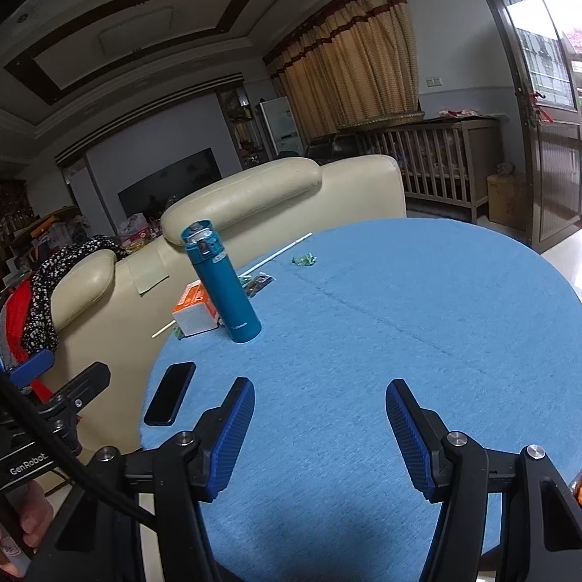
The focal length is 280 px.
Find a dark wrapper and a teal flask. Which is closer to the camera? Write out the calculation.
Dark wrapper: at (257, 282), depth: about 67.9 cm
Teal flask: at (225, 287), depth: about 46.0 cm
Depths: 46.0 < 67.9
Answer: teal flask
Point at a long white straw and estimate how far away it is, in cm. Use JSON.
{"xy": [276, 255], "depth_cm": 81.0}
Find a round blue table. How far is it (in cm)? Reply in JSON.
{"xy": [382, 351], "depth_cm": 40.7}
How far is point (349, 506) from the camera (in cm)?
23.8
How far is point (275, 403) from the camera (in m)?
0.382
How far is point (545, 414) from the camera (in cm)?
23.7
